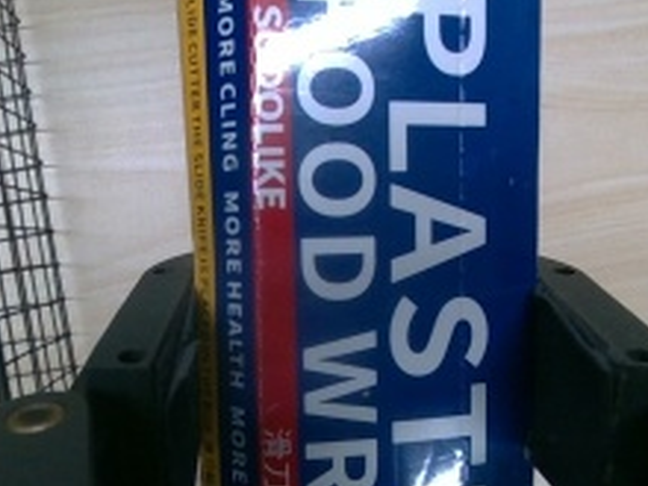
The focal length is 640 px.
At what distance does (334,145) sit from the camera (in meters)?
0.082

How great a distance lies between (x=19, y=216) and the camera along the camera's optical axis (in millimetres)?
237

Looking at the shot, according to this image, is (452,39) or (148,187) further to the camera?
(148,187)

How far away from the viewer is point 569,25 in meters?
0.262

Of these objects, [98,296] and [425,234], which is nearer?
[425,234]

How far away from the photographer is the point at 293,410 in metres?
0.083

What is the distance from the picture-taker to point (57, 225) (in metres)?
0.239

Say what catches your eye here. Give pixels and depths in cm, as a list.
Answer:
- glossy box [381,204]: 8.3 cm

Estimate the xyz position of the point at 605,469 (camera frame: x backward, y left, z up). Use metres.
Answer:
(-0.075, -0.033, -0.027)

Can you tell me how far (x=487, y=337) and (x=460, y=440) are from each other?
0.015m

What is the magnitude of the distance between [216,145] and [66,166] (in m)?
0.180

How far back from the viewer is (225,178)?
8.2 cm

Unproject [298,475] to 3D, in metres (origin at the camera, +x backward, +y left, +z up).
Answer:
(-0.083, 0.003, -0.031)

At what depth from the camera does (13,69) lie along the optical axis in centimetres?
23.6

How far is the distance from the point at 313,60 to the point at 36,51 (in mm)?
196

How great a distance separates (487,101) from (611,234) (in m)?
0.205

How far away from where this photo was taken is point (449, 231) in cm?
8.5
